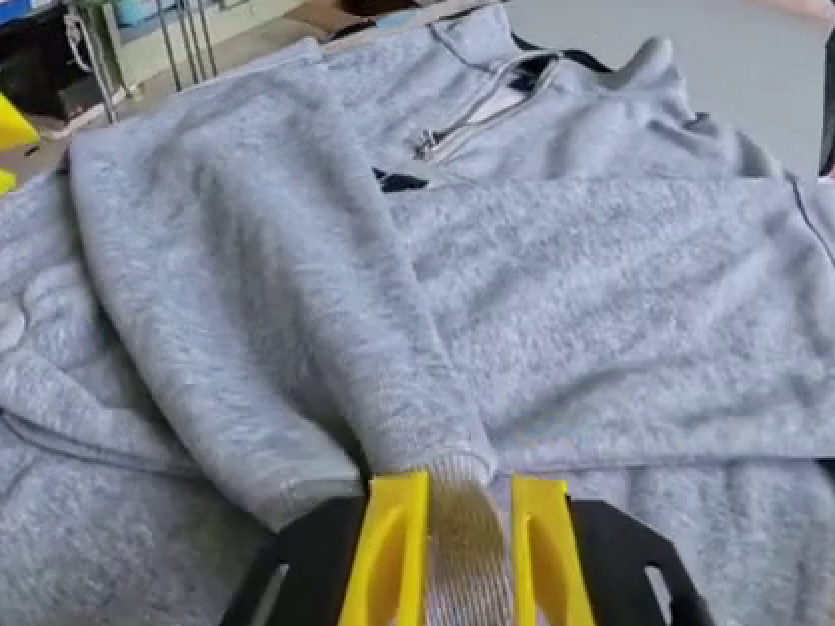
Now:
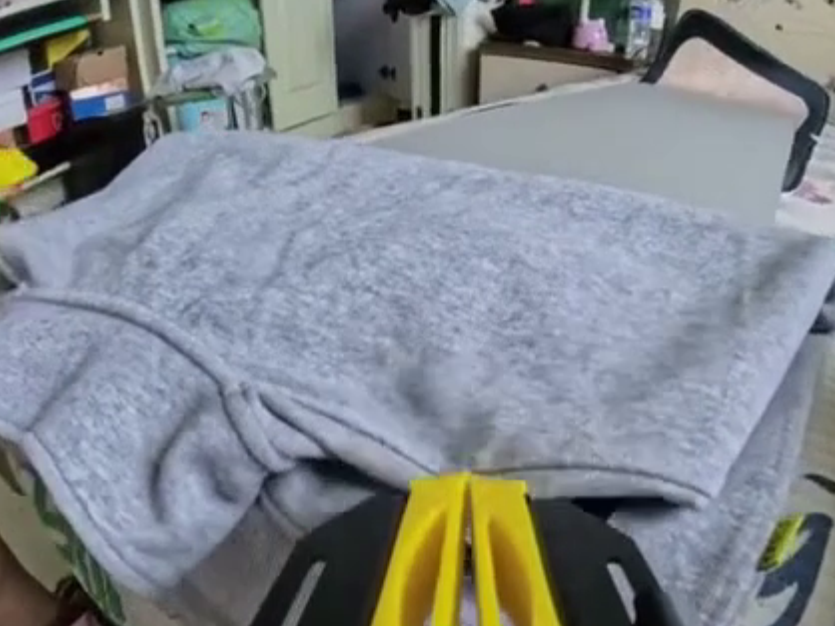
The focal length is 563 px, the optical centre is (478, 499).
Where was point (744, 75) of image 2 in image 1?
out of view
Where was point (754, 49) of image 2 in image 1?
out of view
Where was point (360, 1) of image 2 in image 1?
out of view
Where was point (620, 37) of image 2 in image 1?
out of view
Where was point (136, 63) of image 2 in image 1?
out of view
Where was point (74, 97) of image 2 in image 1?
out of view
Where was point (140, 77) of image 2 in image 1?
out of view
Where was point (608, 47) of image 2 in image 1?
out of view
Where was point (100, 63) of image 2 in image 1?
out of view
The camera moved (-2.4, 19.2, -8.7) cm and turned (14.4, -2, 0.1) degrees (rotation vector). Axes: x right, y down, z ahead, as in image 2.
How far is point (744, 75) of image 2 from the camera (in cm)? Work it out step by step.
Match in image 1: out of view, so can't triangulate
Depth ~ 132.6 cm
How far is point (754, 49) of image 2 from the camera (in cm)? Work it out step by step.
Match in image 1: out of view, so can't triangulate
Depth ~ 128.3 cm
